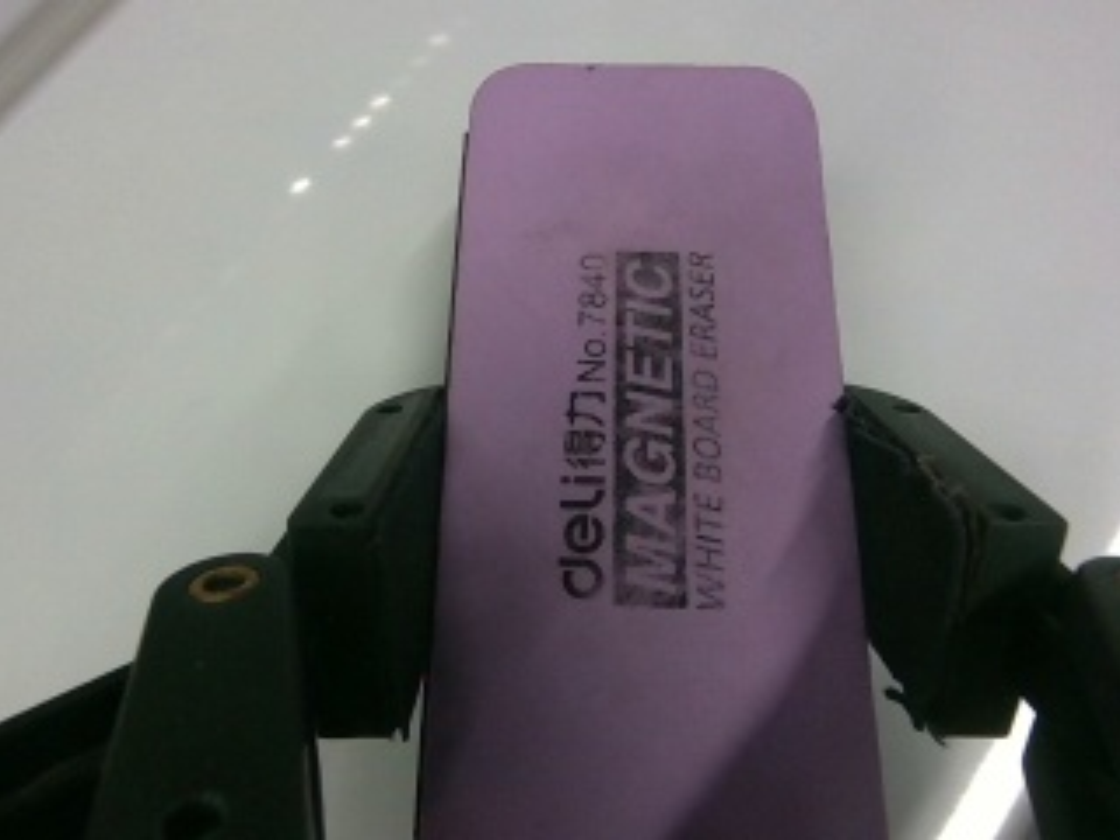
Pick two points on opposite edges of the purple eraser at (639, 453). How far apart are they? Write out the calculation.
Physical size ≈ 4.4 cm
Opposite edges: (449, 453), (845, 453)
Apparent size = 845 − 449 = 396 px
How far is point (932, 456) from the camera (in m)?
0.074
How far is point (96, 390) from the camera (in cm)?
14.4
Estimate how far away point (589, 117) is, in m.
0.097
